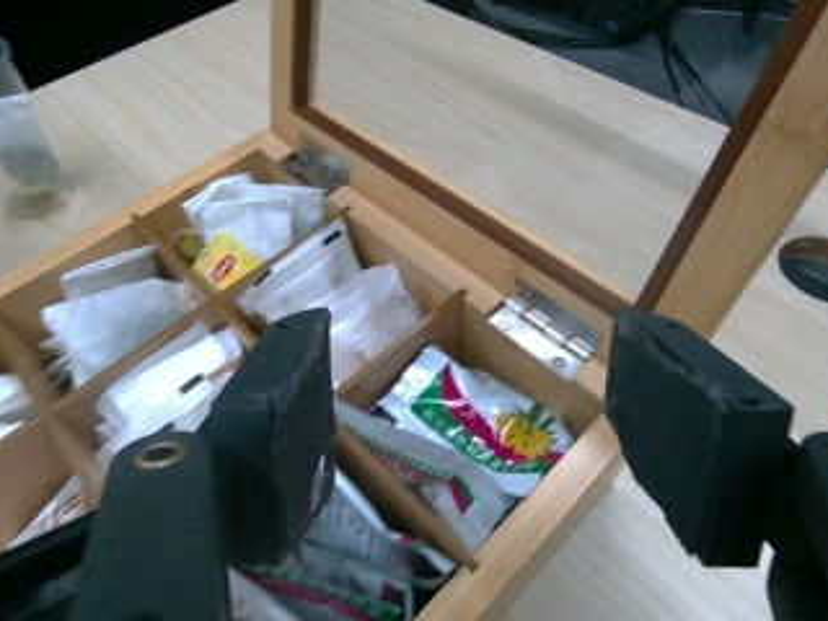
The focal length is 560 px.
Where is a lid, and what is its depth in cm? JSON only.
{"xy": [645, 205], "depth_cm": 17.7}
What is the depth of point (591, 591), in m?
0.220
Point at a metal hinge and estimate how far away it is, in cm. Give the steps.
Pixel: (552, 335)
Edges: (505, 299), (587, 359)
Apparent size = √((587 - 505)² + (359 - 299)²) = 102 px
Real size ≈ 3.7 cm
Distance = focal length × real size / apparent size = 560 × 3.7 / 102 = 20.3 cm
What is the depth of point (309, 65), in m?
0.260
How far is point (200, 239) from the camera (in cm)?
26.3
